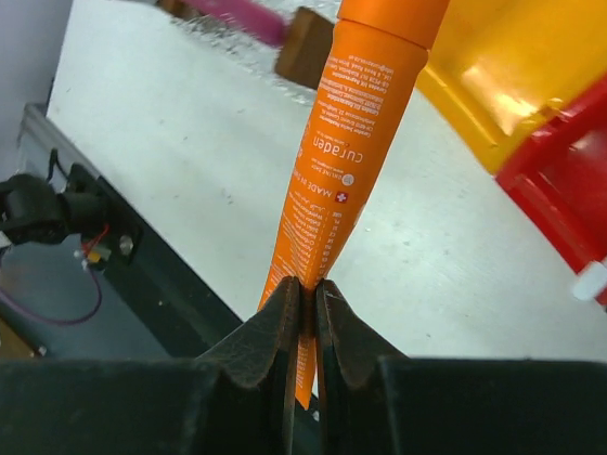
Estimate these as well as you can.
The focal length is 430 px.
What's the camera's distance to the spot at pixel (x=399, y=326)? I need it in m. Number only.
0.413
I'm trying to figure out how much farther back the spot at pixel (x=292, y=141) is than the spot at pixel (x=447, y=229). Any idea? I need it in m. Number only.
0.089
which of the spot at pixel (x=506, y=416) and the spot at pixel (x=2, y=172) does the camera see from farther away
spot at pixel (x=2, y=172)
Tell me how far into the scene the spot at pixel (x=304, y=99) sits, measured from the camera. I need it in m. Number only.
0.454
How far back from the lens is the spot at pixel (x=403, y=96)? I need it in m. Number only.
0.118
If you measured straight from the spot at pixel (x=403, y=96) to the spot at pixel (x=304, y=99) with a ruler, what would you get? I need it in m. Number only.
0.351
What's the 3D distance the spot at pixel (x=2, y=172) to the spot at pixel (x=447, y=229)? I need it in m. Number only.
0.863
